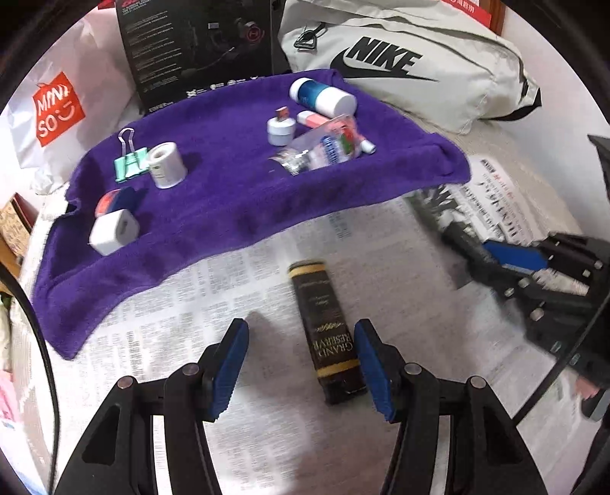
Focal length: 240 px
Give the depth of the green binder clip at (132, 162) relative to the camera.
6.9 inches
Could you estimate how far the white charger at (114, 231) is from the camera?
4.8 inches
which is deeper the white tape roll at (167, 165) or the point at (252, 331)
the white tape roll at (167, 165)
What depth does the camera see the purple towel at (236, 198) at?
4.7 inches
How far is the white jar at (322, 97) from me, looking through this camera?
7.7 inches
